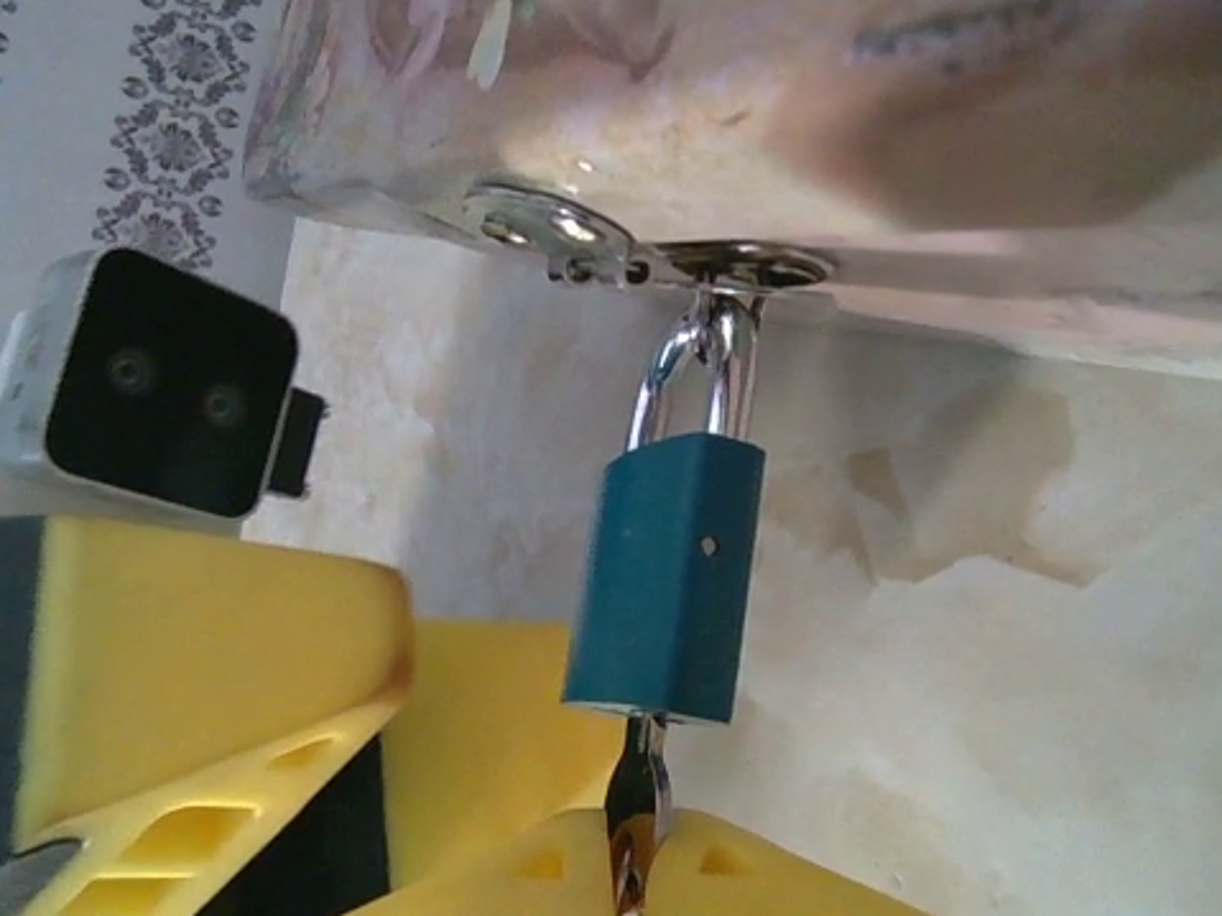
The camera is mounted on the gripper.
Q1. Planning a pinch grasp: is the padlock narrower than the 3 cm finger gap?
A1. Yes

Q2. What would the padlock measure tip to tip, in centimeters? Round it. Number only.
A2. 4

